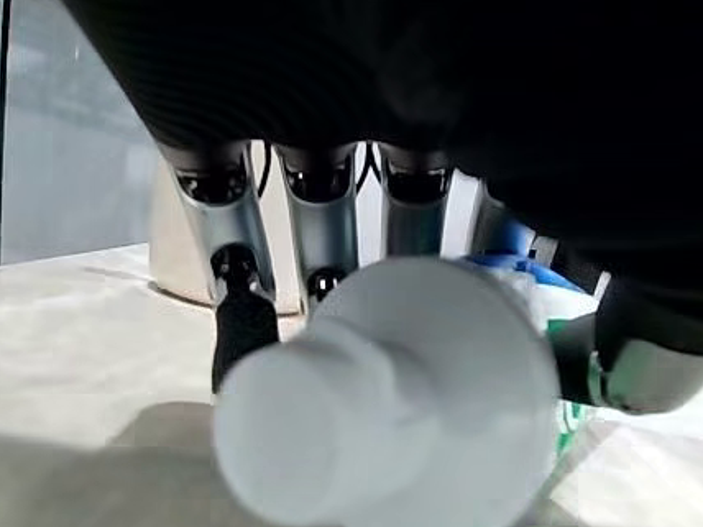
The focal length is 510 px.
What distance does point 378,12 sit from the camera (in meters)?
0.059

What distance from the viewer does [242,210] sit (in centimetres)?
14.4

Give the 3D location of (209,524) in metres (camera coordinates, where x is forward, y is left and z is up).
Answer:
(0.121, 0.035, -0.065)

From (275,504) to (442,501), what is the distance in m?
0.026

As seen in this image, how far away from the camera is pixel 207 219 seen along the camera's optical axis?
0.142 m

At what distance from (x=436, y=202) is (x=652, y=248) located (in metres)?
0.094

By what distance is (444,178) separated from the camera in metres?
0.151

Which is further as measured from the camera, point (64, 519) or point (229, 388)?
point (64, 519)

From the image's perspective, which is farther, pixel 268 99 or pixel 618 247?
pixel 268 99

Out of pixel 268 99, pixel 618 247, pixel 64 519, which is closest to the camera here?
pixel 618 247

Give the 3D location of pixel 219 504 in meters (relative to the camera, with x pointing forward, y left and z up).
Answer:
(0.129, 0.035, -0.063)

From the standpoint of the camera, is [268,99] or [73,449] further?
[73,449]

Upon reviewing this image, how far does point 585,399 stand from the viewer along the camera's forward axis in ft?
0.390

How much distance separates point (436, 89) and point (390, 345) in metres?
0.050

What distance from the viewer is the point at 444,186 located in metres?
0.154

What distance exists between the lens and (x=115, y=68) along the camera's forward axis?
0.092 metres

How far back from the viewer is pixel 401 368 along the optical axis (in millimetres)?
90

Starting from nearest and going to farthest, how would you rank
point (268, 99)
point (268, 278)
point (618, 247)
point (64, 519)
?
point (618, 247) → point (268, 99) → point (64, 519) → point (268, 278)

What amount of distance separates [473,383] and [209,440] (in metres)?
0.100

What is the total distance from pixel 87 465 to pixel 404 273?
0.341ft

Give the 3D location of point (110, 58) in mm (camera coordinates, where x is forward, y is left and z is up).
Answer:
(90, 38, 32)

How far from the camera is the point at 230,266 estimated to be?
14.8cm

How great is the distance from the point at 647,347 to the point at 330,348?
0.061 metres
